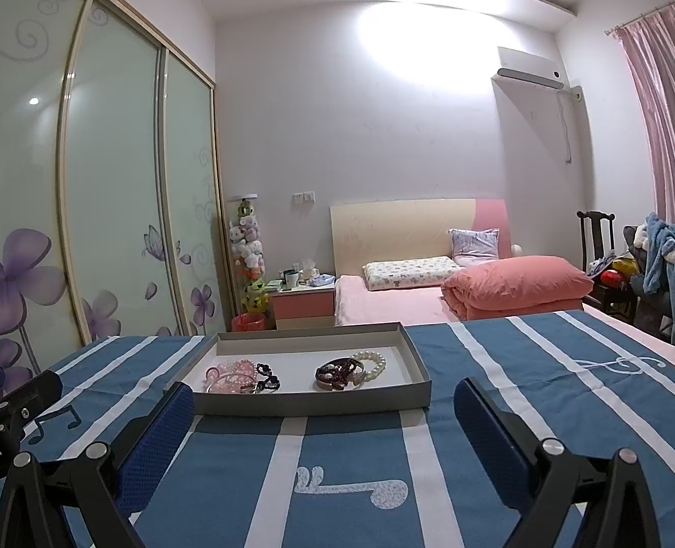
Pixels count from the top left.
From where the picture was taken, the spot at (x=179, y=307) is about 1.67 m away.
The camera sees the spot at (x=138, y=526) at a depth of 0.15 m.
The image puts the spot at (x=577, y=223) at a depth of 2.38 m.
